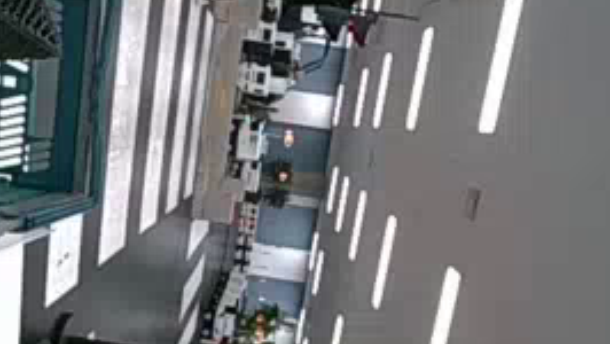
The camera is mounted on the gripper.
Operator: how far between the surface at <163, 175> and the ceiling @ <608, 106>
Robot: The ceiling @ <608, 106> lies at a distance from the surface at <163, 175> of about 351.5 centimeters.
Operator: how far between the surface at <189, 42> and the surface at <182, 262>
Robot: The surface at <182, 262> lies at a distance from the surface at <189, 42> of about 294.0 centimeters.
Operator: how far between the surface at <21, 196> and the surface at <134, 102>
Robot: The surface at <134, 102> lies at a distance from the surface at <21, 196> of about 321.9 centimeters.
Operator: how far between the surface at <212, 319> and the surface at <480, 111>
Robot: The surface at <480, 111> lies at a distance from the surface at <212, 319> of about 731.4 centimeters.
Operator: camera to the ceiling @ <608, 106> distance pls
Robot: The distance from the camera to the ceiling @ <608, 106> is 278.1 centimeters.
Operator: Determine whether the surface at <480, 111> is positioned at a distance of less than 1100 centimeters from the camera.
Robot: Yes
